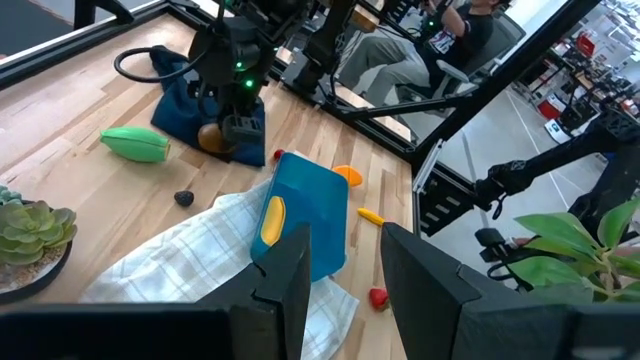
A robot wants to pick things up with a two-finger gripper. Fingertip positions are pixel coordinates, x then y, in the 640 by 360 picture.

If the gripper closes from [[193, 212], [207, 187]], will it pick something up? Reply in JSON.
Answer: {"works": false, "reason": "misses"}

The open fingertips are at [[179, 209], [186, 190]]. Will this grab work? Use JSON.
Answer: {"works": true}

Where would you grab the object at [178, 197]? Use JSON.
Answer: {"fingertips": [[176, 214], [190, 187]]}

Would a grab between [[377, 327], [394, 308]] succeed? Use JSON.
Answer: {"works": false, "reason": "misses"}

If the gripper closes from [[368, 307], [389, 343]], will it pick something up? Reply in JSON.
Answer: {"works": false, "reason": "slips"}

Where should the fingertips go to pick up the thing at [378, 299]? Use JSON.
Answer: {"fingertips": [[364, 284], [383, 317]]}

